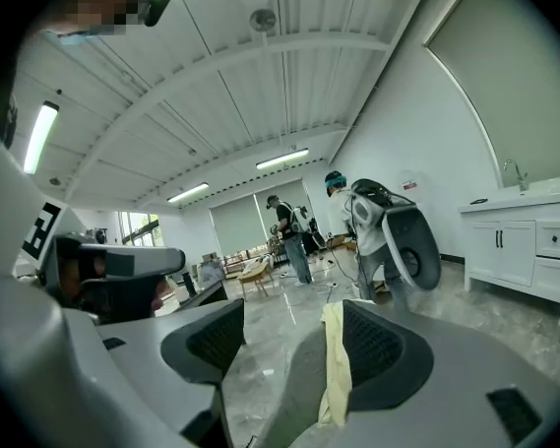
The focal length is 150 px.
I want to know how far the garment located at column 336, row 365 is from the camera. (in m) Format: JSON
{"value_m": 0.22}
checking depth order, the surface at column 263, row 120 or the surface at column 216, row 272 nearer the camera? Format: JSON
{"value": "surface at column 263, row 120"}
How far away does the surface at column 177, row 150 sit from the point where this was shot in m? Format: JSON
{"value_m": 2.19}
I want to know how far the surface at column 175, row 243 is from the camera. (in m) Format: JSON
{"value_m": 4.59}
